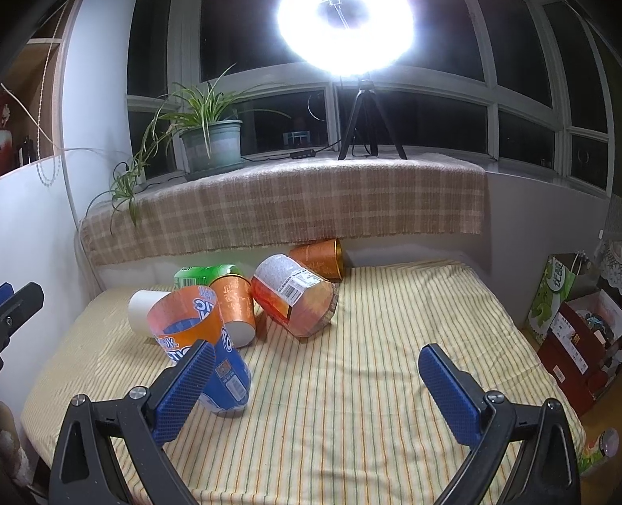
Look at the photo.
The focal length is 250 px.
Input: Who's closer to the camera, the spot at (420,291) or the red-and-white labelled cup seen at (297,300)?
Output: The red-and-white labelled cup seen at (297,300)
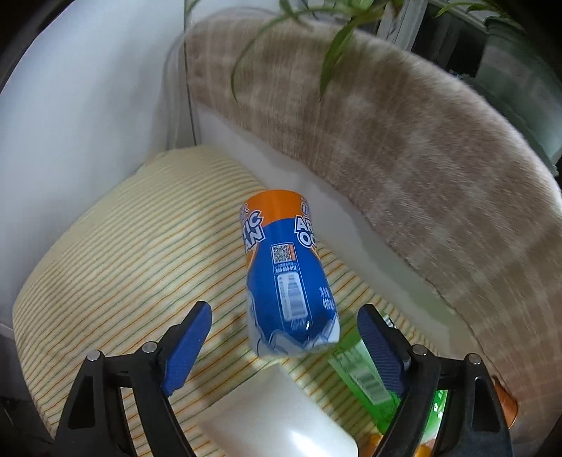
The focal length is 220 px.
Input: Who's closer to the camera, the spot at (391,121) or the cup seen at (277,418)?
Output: The cup seen at (277,418)
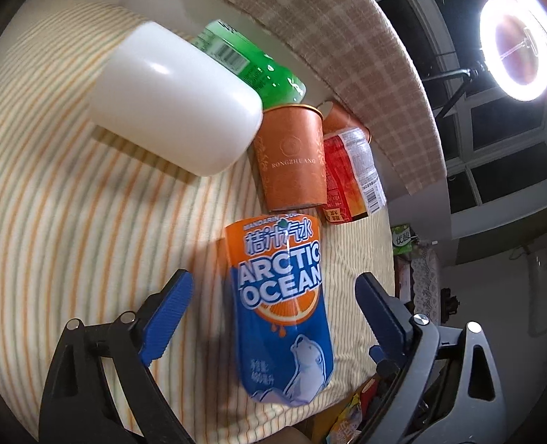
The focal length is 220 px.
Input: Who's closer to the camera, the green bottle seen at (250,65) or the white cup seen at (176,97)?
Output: The white cup
